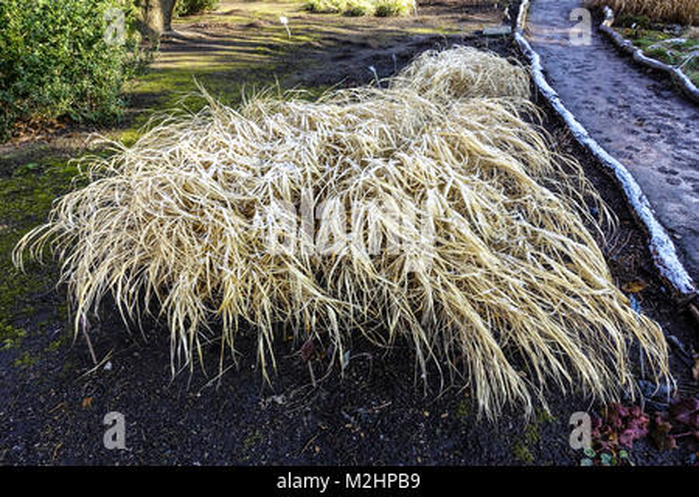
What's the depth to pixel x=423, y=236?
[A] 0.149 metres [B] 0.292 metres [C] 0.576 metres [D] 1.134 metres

[D] 1.134 metres

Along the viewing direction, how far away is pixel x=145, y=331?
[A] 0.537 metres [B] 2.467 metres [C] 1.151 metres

[C] 1.151 metres

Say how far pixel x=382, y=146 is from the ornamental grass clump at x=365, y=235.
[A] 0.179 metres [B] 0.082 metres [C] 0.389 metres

[C] 0.389 metres

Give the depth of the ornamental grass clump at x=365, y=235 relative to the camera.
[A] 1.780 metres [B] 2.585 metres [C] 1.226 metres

[C] 1.226 metres

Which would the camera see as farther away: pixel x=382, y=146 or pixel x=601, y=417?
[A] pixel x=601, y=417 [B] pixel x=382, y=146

[B] pixel x=382, y=146

